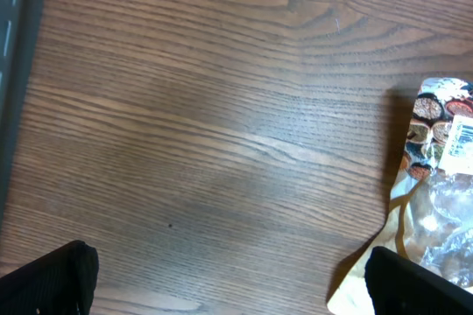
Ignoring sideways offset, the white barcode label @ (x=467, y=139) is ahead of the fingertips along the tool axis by 12 cm.
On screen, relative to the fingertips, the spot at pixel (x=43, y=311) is lower.
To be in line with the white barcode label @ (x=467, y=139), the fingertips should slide 18 cm to the right.
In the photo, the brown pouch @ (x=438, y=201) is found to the right of the gripper.
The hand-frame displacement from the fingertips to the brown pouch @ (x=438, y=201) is 17 cm to the right, 6 cm down and 12 cm forward.
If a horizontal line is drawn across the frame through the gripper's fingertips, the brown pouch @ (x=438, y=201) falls above it.
